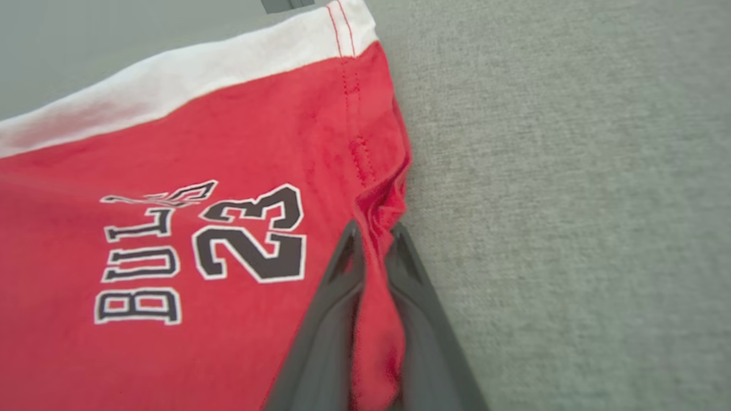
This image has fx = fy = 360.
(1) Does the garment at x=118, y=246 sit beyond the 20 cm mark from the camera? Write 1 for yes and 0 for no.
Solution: 0
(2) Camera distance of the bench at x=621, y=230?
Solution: 8.9 cm
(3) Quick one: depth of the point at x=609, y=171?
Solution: 9.9 cm
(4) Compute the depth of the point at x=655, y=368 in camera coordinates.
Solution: 7.3 cm
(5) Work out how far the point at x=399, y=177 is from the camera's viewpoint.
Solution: 10.3 cm
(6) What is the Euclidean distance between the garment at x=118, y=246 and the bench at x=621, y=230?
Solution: 13.9 cm
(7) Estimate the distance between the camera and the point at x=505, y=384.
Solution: 7.7 cm
